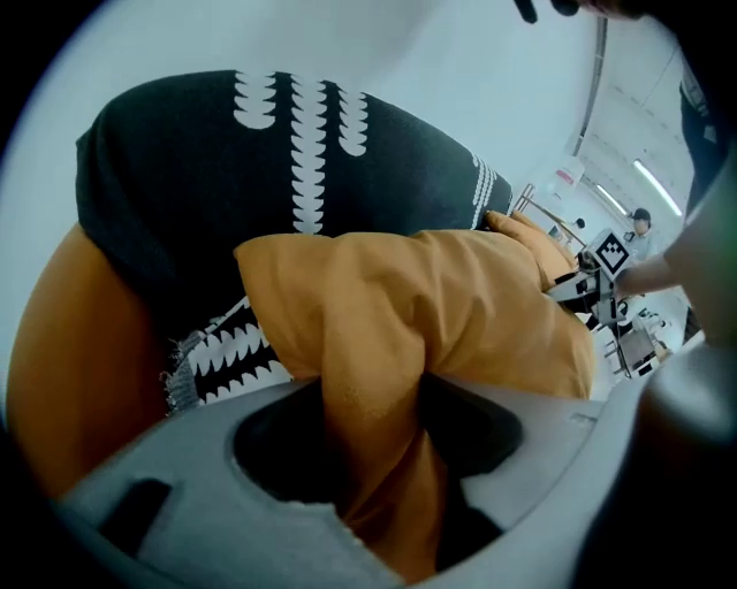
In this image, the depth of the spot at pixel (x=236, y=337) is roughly 176 mm.
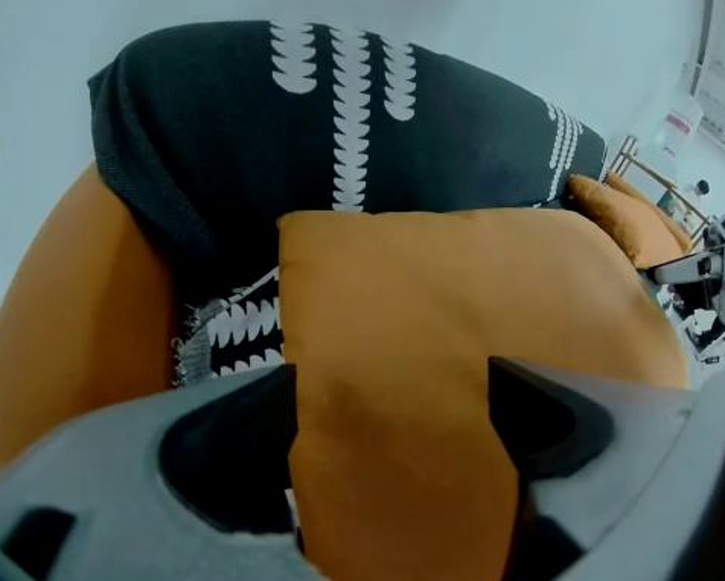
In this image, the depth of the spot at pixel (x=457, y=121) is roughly 271 mm.
